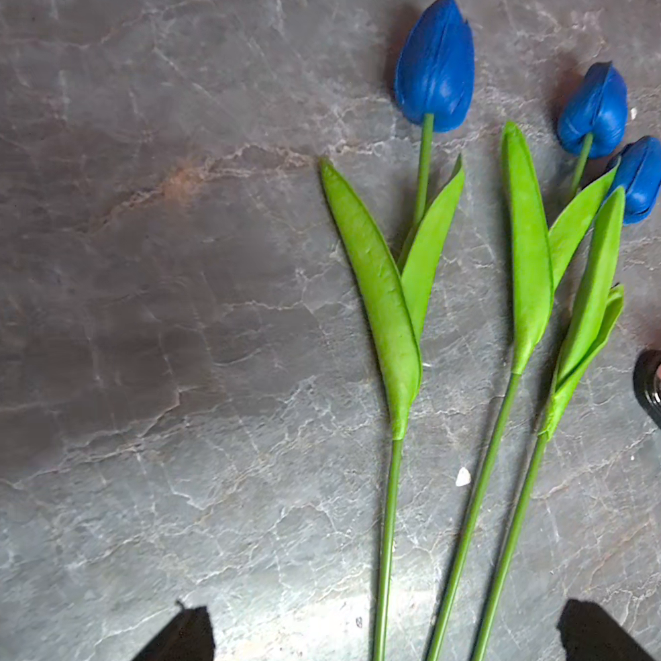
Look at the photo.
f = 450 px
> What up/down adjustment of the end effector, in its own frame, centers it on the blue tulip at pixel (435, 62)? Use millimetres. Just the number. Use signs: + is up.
110
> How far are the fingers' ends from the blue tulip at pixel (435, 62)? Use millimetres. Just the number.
190
